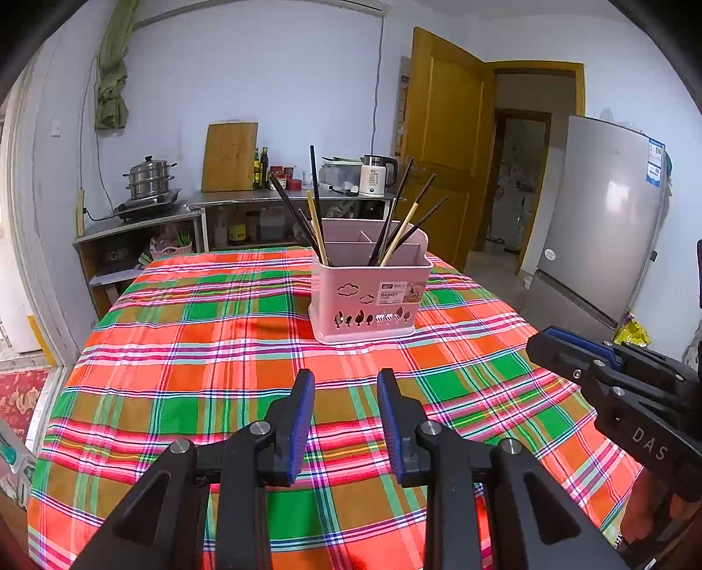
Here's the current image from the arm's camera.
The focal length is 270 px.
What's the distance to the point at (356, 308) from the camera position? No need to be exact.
34 centimeters

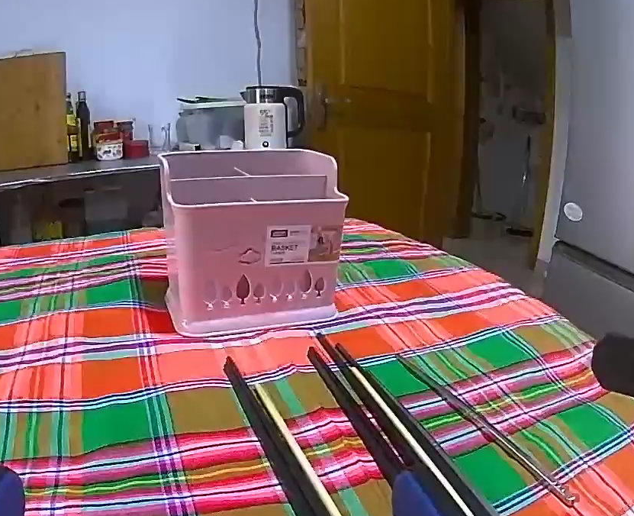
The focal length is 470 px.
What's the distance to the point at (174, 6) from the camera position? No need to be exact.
165 centimeters

